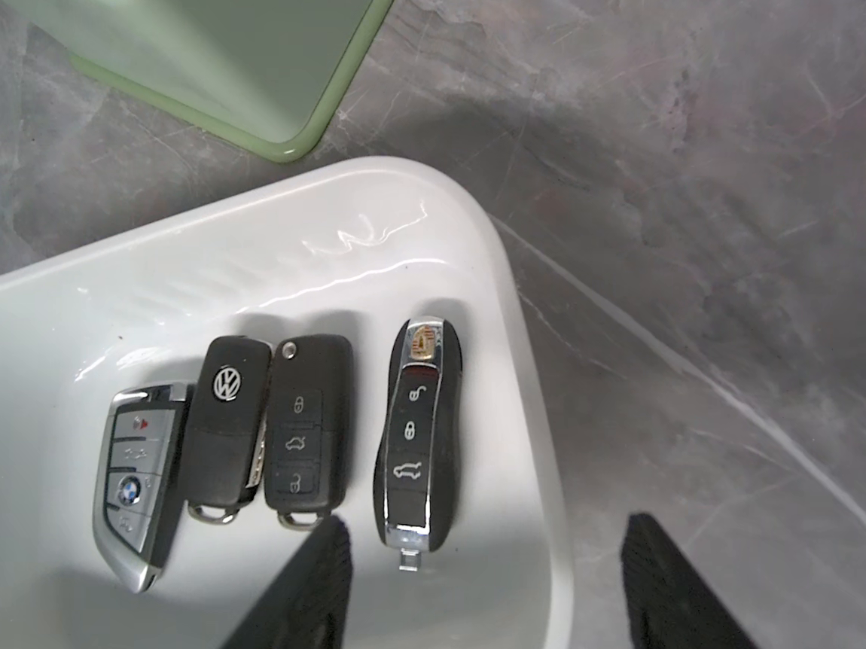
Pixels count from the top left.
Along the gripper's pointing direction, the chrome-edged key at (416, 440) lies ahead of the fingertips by 75 millimeters.
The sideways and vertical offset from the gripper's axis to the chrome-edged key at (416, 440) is 20 millimeters to the left and 52 millimeters down.
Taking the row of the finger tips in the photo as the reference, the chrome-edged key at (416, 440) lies above it.
